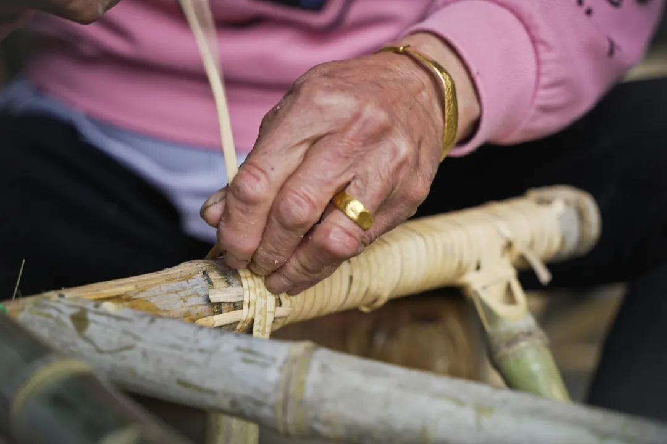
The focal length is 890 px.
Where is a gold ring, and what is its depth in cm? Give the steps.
Position in the image: (353, 209)
Opposite edges: (335, 195), (372, 226)
Size in pixels = √((372 − 335)² + (226 − 195)²) = 48 px
True size ≈ 2.4 cm
Depth = focal length × true size ÷ size in pixels = 890 × 2.4 ÷ 48 = 44.5 cm
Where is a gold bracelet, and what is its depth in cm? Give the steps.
Position in the image: (448, 94)
Opposite edges: (408, 44), (453, 144)
Size in pixels = √((453 − 408)² + (144 − 44)²) = 110 px
True size ≈ 6.1 cm
Depth = focal length × true size ÷ size in pixels = 890 × 6.1 ÷ 110 = 49.4 cm
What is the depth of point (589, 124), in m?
0.673
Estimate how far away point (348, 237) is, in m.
0.434
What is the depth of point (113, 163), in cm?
60.2
